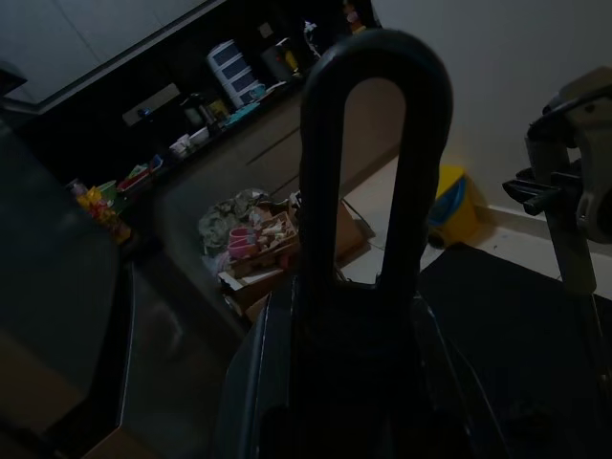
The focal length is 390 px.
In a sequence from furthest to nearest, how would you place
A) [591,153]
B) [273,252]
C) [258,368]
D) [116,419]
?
[273,252], [116,419], [591,153], [258,368]

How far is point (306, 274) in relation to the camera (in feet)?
0.253

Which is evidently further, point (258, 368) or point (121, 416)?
point (121, 416)

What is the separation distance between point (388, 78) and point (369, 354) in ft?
0.167

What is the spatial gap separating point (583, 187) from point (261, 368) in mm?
285

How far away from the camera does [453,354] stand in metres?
0.074

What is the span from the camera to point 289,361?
69 millimetres

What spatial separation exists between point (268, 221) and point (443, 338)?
1.544m

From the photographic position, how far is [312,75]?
69mm

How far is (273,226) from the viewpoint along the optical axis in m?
1.533

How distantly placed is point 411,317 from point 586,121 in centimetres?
25.4

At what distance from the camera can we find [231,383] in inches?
2.67

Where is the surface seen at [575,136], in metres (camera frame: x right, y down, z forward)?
(0.180, -0.063, 0.266)

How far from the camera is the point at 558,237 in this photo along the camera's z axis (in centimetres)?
31.3

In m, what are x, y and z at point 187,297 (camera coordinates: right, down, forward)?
(-0.322, 0.183, 1.031)

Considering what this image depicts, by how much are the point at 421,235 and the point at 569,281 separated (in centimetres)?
33.3

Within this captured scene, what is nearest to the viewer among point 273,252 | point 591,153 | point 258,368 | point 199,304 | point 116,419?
point 258,368

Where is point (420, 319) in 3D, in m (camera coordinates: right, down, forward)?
(0.022, 0.018, 0.079)

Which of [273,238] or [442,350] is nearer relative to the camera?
[442,350]

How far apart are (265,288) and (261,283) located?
2.3cm

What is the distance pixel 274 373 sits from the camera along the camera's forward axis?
6.6cm

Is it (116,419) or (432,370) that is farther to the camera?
(116,419)

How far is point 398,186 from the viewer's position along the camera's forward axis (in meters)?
0.071
